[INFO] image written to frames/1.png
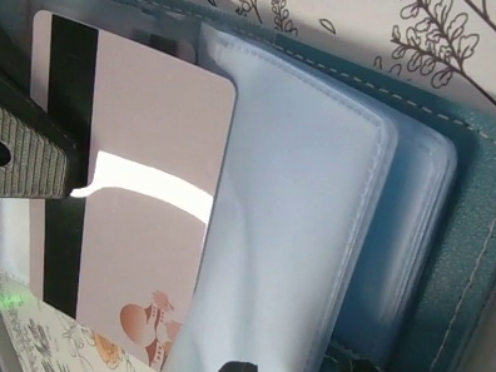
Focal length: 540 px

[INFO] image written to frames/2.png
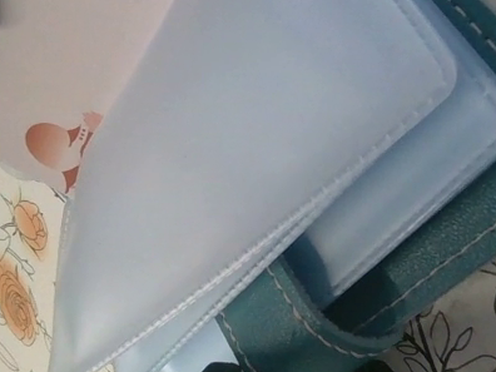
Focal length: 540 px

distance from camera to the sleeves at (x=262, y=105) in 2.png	79 mm
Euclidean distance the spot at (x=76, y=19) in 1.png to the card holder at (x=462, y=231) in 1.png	103 mm
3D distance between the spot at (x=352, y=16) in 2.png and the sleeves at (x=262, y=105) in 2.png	18 mm
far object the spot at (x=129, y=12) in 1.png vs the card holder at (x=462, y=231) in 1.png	the spot at (x=129, y=12) in 1.png
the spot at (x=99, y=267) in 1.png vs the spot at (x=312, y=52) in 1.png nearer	the spot at (x=312, y=52) in 1.png
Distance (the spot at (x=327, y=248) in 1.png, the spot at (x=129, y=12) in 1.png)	74 mm
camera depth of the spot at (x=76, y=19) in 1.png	134 mm
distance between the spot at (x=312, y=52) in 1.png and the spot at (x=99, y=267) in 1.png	82 mm
